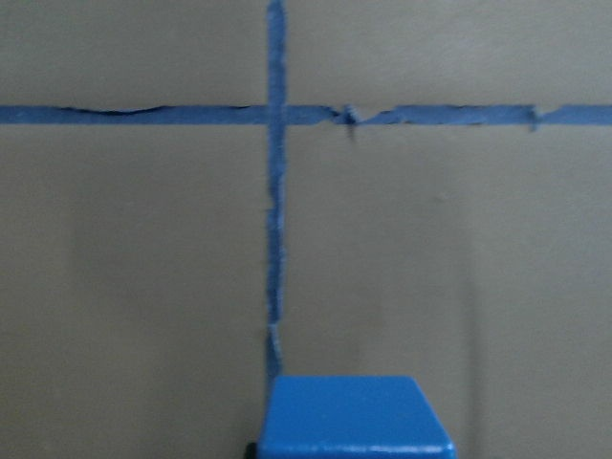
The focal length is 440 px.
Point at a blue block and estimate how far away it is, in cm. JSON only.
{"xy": [302, 432], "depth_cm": 13.2}
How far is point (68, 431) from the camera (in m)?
0.220
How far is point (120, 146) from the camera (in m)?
0.224
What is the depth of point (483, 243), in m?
0.211
